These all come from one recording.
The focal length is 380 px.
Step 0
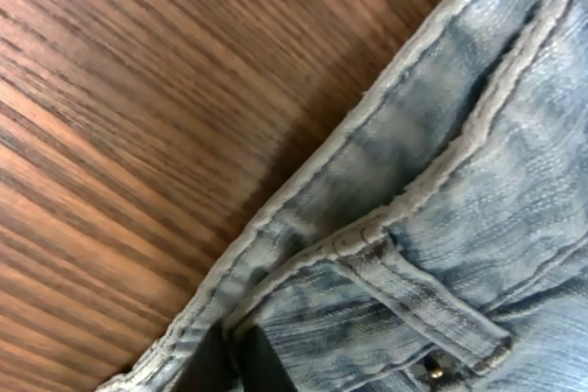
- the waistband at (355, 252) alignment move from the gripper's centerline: right by 25 mm and up by 30 mm
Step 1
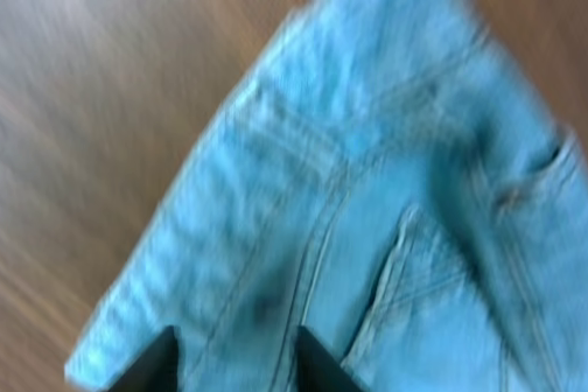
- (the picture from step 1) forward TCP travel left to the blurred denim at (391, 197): 101 mm
